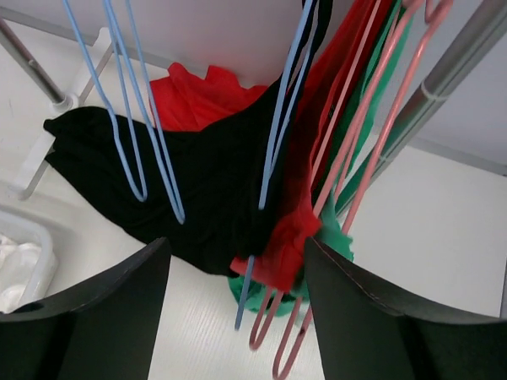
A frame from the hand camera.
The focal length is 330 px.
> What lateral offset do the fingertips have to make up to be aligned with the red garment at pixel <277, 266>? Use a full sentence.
Laterally, the red garment at pixel <277, 266> lies away from the gripper tips by 2.6cm to the right.
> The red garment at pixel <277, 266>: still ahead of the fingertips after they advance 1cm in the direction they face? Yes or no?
yes
